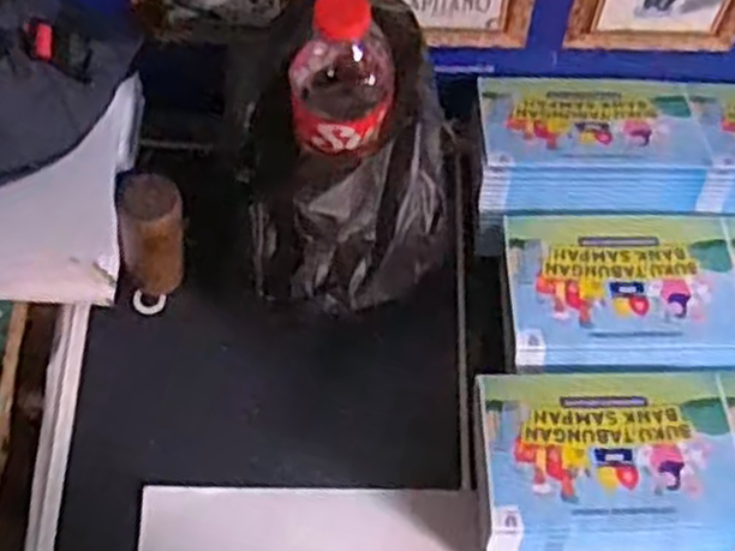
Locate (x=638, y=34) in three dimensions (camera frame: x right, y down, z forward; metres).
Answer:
(0.192, -0.171, 0.672)

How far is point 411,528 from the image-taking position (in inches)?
24.26

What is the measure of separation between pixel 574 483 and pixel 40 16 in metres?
0.43

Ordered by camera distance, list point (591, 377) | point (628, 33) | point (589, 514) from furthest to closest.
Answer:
1. point (628, 33)
2. point (591, 377)
3. point (589, 514)

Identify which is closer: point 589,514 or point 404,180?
point 589,514

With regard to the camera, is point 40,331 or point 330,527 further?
point 40,331

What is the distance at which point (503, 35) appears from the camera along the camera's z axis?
2.229 feet

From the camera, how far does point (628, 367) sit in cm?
59.5

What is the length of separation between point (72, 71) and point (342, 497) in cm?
31.9

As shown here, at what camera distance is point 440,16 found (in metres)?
0.67

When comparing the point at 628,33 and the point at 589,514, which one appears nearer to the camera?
the point at 589,514

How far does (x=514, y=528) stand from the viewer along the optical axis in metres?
0.54

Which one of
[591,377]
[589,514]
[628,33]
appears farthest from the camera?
[628,33]

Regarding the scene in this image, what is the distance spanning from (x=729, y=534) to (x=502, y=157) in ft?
0.92

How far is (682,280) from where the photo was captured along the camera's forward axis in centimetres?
62.3

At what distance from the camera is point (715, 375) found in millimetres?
597

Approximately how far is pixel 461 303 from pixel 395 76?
0.19 meters

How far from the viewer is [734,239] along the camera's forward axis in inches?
25.42

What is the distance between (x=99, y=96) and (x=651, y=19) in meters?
0.37

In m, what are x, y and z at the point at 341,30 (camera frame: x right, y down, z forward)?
(-0.014, -0.139, 0.546)

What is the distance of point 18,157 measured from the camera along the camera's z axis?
1.959 feet

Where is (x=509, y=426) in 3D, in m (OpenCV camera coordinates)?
(0.088, 0.093, 0.575)

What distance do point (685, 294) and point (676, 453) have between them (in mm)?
114
